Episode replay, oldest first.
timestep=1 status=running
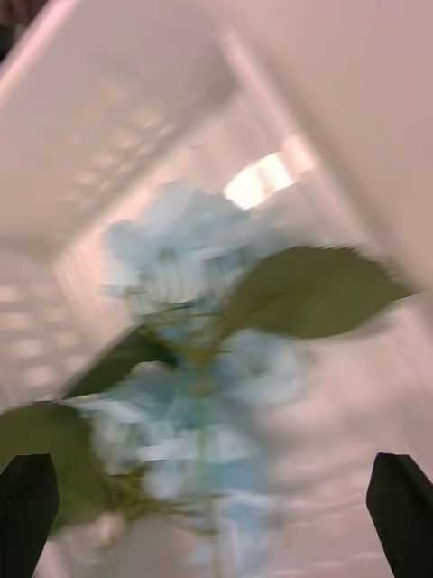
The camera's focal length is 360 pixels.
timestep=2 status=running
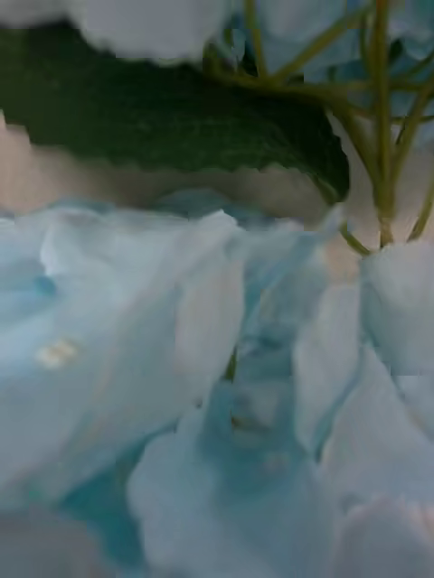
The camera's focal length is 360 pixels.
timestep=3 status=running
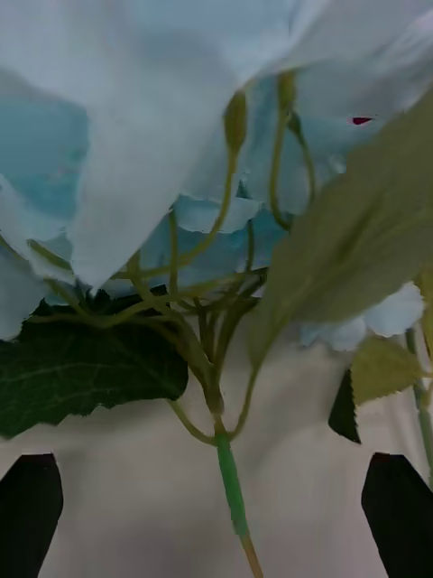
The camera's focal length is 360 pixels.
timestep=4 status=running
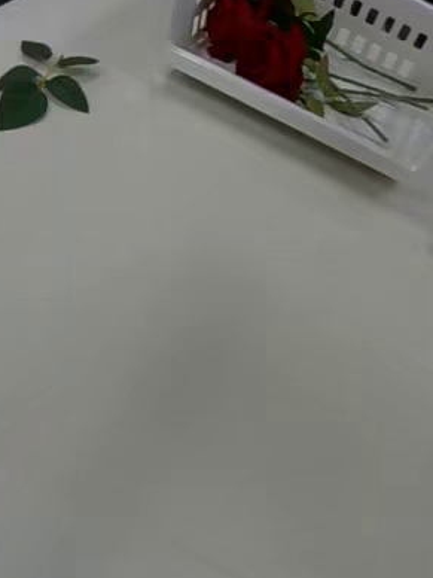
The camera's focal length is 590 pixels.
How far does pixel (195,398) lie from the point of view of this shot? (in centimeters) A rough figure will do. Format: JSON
{"estimate_cm": 45}
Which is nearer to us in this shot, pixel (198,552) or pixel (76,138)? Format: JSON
{"estimate": "pixel (198,552)"}
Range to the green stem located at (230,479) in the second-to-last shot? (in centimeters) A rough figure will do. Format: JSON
{"estimate_cm": 14}
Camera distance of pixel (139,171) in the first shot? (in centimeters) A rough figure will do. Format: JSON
{"estimate_cm": 31}
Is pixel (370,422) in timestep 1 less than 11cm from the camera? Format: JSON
{"estimate": false}
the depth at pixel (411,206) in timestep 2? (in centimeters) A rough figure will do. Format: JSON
{"estimate_cm": 13}
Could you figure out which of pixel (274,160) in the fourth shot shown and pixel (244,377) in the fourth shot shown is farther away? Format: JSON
{"estimate": "pixel (274,160) in the fourth shot shown"}
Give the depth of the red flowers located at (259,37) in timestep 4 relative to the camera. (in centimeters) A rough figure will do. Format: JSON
{"estimate_cm": 69}
